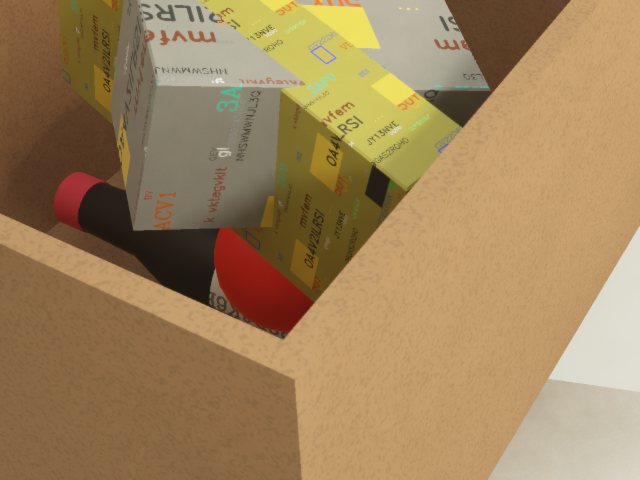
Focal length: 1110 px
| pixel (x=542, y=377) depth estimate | 53.9 centimeters. |
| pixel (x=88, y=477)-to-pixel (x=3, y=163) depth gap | 20.9 centimeters. |
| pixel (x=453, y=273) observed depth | 35.5 centimeters. |
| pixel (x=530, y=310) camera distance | 46.7 centimeters. |
